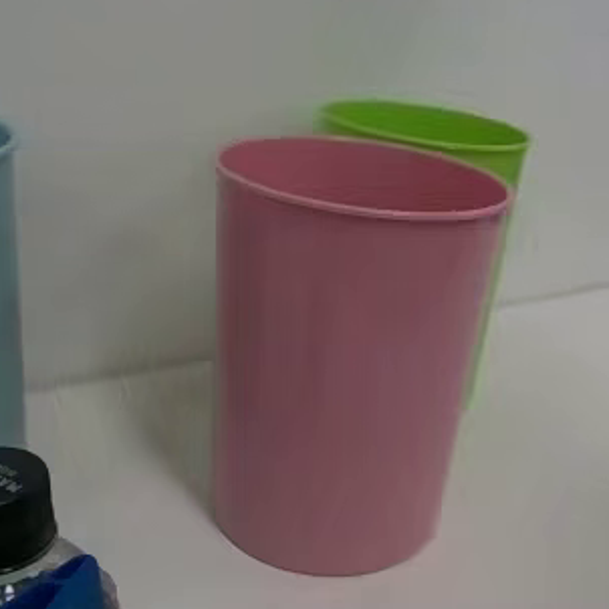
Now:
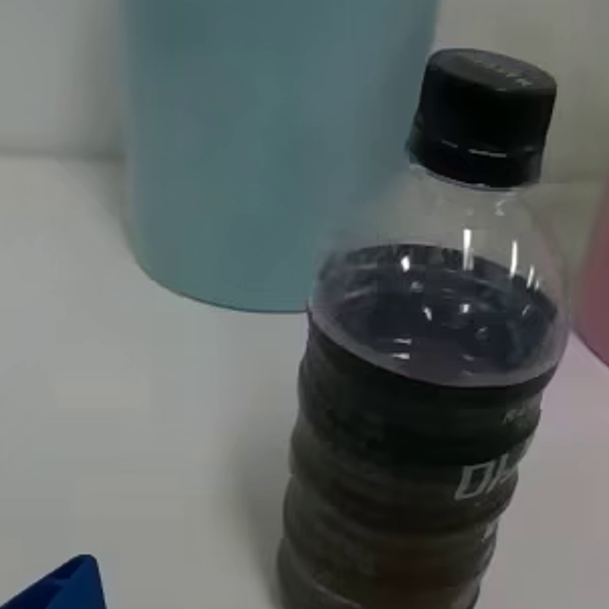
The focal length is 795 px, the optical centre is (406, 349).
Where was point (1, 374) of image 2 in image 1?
out of view
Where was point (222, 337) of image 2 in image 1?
out of view
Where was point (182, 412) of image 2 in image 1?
out of view
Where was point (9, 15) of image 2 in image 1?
out of view
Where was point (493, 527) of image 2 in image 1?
out of view
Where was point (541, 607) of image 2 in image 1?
out of view
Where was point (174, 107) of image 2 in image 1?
out of view
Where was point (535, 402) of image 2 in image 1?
out of view
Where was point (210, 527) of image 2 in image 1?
out of view
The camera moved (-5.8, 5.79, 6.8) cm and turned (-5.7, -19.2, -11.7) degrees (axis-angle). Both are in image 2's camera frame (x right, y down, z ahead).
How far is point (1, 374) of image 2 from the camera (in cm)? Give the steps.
In image 1: out of view, so can't triangulate
Depth ~ 33.9 cm
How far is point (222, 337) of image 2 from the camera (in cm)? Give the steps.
In image 1: out of view, so can't triangulate
Depth ~ 38.6 cm
